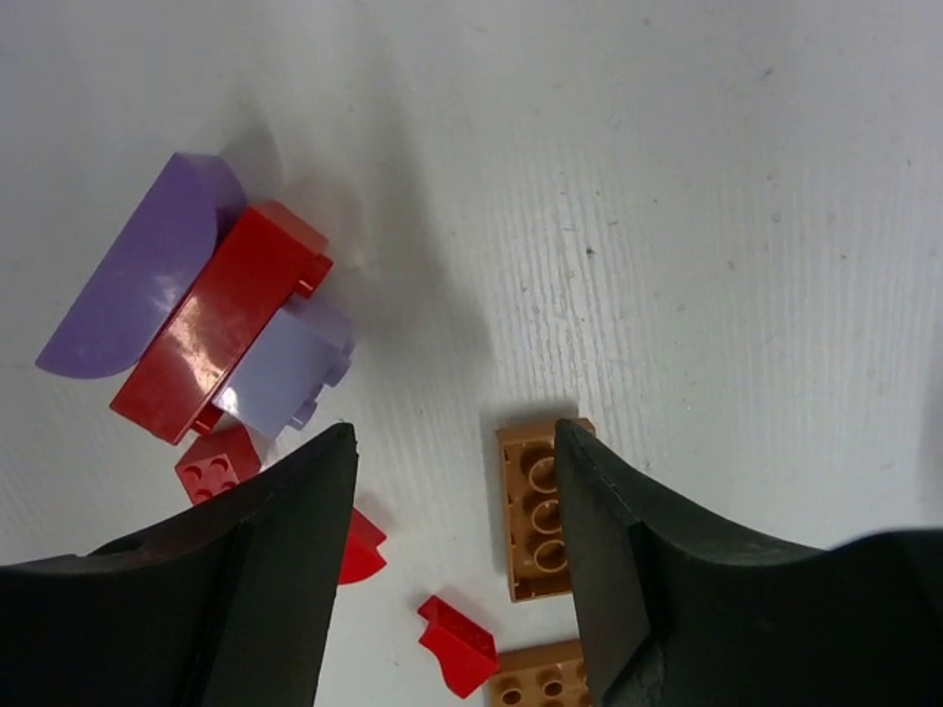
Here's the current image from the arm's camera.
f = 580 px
To focus on the curved purple brick at (195, 202) instead of the red lego at (463, 647), should a photographer set the lens nearer or farther? Answer: nearer
To get the curved purple brick at (195, 202) out of the picture by the longest sideways route, do I slide it right or left? Answer: right
If I'm looking into the lens and want the curved purple brick at (195, 202) moved next to the red lego at (463, 647), do I move it to my right or left? Answer: left
